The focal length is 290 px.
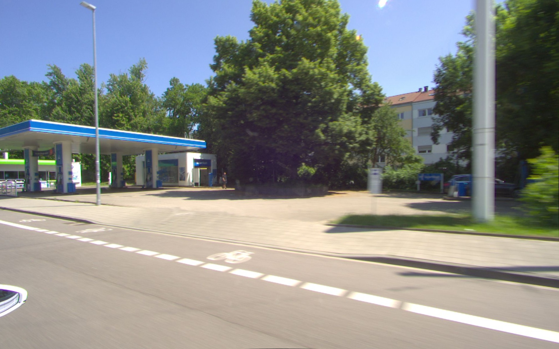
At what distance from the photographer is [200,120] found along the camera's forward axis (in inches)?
1949

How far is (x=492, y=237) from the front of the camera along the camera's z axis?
635cm

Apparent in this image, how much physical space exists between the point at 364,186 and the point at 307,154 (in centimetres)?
1183

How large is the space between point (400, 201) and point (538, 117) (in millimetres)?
7048

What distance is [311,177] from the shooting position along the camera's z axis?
1414 inches

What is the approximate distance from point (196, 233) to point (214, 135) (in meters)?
34.6

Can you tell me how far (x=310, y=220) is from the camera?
9.56 meters

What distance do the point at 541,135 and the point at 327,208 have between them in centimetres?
1047

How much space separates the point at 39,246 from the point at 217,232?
4.15 m

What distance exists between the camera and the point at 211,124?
44.7 m

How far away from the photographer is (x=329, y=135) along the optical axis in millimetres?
20247

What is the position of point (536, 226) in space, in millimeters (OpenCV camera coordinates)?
(6353, 1113, 7086)

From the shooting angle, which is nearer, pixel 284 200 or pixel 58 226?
pixel 58 226

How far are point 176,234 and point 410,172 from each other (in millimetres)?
26399

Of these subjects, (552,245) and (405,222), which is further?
(405,222)

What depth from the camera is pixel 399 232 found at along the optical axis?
7161 millimetres

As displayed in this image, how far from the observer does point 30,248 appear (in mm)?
6502

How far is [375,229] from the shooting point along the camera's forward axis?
769 cm

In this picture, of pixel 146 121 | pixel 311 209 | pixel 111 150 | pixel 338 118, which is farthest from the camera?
pixel 146 121

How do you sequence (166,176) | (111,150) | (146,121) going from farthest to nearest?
(146,121) > (166,176) > (111,150)

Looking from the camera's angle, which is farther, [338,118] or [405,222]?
[338,118]

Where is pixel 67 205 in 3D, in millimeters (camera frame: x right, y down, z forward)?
(-11300, 1337, 15253)

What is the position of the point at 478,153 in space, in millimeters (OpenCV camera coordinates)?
(5031, -632, 7224)
